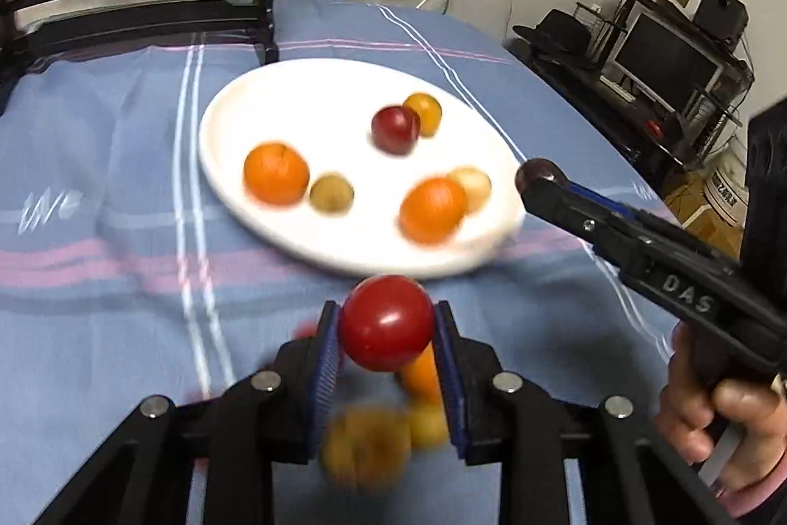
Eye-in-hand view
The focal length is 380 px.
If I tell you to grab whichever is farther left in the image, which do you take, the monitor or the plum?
the plum
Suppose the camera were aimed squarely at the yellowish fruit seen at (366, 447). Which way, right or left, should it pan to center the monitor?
right
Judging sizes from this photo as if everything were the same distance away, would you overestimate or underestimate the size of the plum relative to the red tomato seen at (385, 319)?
underestimate
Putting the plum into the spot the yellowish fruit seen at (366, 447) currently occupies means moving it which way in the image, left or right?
left
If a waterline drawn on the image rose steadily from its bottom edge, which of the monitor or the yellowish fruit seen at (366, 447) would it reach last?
the monitor
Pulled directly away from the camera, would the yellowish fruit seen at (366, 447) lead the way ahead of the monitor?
no
